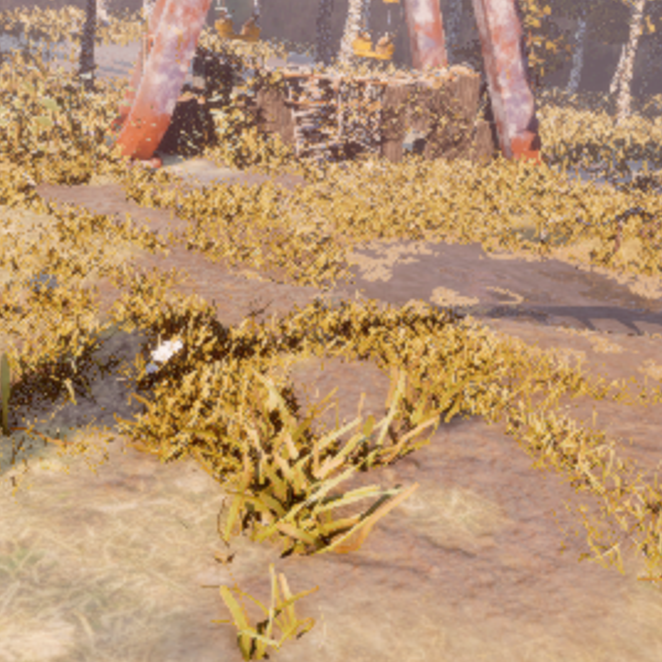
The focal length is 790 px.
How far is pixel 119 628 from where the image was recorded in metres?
5.44

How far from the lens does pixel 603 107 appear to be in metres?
69.5

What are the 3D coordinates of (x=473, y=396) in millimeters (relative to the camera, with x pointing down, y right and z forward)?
(874, 1826, 10077)

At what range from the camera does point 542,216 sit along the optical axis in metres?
22.4

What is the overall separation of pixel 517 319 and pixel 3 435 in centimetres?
1015

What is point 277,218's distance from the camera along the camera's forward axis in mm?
20256

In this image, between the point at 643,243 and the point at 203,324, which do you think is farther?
the point at 643,243

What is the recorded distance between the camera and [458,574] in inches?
251

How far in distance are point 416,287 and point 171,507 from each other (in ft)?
35.4

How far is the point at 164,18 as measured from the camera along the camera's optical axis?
87.9 feet

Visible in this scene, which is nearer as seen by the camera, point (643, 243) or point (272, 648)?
point (272, 648)

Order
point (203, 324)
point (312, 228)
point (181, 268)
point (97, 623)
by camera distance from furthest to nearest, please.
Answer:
point (312, 228), point (181, 268), point (203, 324), point (97, 623)

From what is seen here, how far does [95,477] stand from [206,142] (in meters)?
24.3

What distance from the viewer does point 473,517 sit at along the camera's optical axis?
725 cm

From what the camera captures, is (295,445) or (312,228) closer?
(295,445)

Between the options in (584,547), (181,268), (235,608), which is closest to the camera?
(235,608)

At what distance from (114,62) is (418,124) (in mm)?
29219

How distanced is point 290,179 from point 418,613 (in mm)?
22248

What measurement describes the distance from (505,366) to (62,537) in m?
6.45

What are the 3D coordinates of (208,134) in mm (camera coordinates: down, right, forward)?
(-7270, -4596, 30648)

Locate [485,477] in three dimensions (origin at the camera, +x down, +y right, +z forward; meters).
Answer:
(1.54, 1.59, 8.01)

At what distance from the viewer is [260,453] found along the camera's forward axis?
22.4ft

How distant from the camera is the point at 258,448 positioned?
7.47 metres
